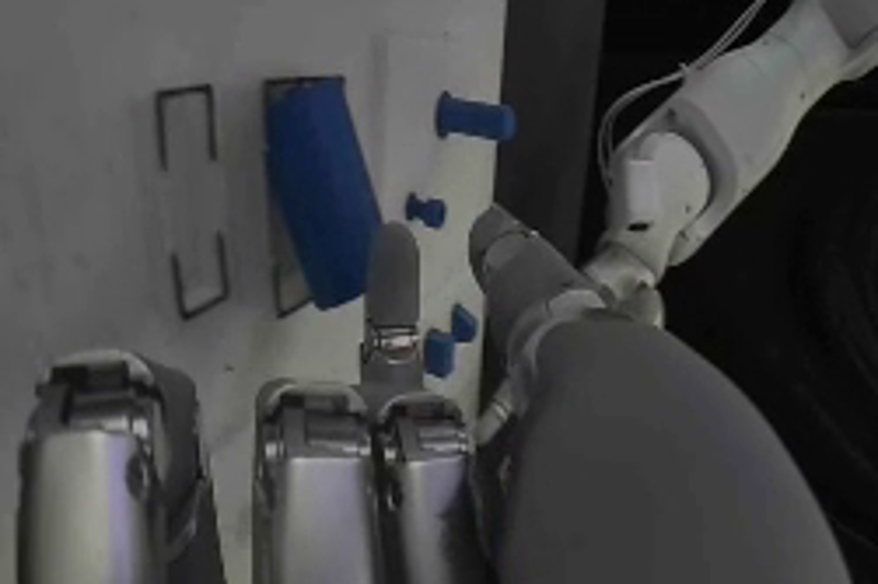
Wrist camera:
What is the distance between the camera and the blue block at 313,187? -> 14.2 centimeters
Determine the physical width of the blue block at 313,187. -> 3.3 centimeters
